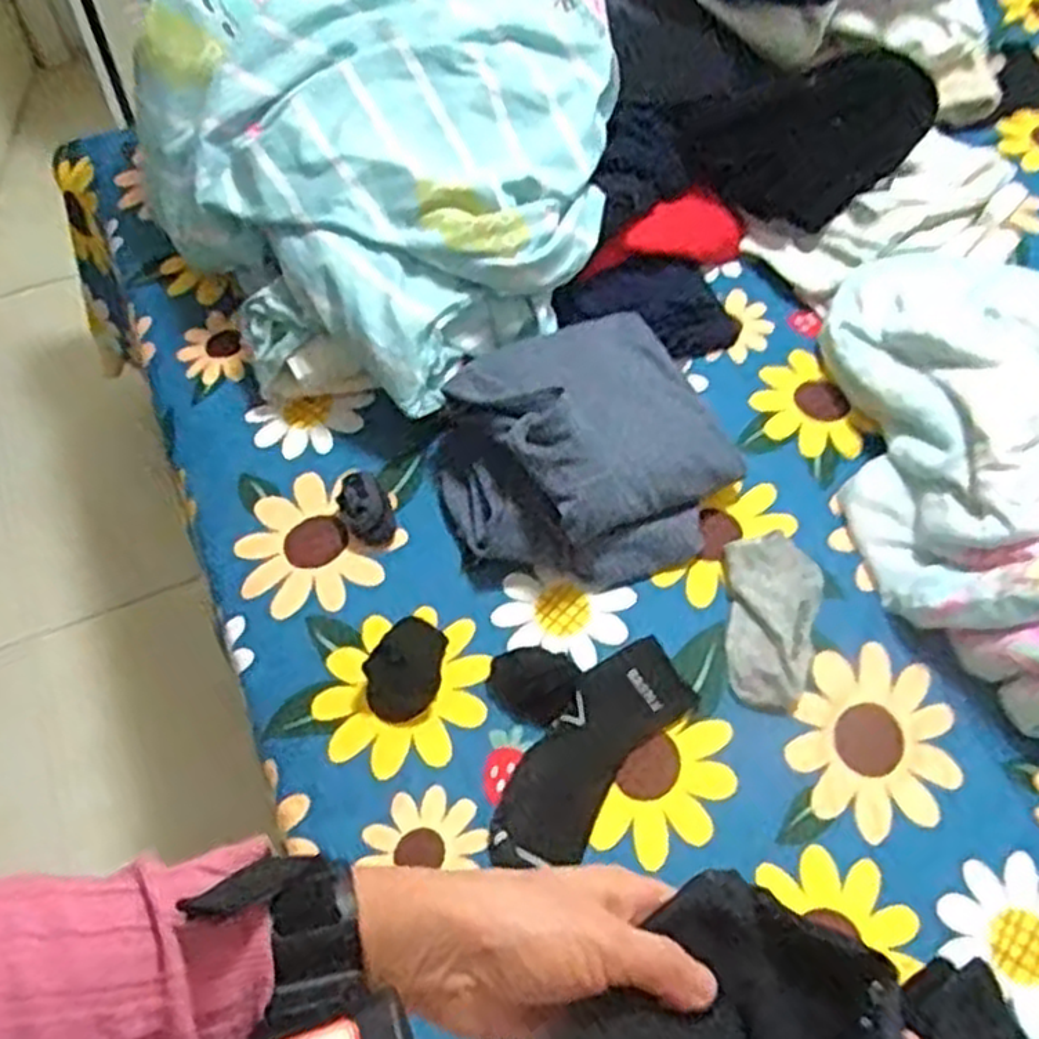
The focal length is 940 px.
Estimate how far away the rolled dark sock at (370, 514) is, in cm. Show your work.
Opposite edges: (353, 472), (378, 548)
Actual span: about 7.8 cm
Apparent span = sqrt((378 - 353)^2 + (548 - 472)^2) = 80 px
Depth = focal length * actual span / apparent span = 940 * 7.8 / 80 = 91.7 cm
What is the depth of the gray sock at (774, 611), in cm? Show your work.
Opposite edges: (775, 532), (778, 712)
Actual span: about 16.6 cm
Apparent span = sqrt((778 - 775)^2 + (712 - 532)^2) = 180 px
Depth = focal length * actual span / apparent span = 940 * 16.6 / 180 = 86.7 cm
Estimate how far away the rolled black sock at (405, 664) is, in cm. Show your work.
Opposite edges: (406, 617), (406, 723)
Actual span: about 9.4 cm
Apparent span = 723 - 617 = 106 px
Depth = focal length * actual span / apparent span = 940 * 9.4 / 106 = 83.4 cm
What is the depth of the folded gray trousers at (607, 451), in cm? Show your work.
Opposite edges: (434, 462), (744, 462)
Actual span: about 29.9 cm
Apparent span = 744 - 434 = 310 px
Depth = focal length * actual span / apparent span = 940 * 29.9 / 310 = 90.7 cm
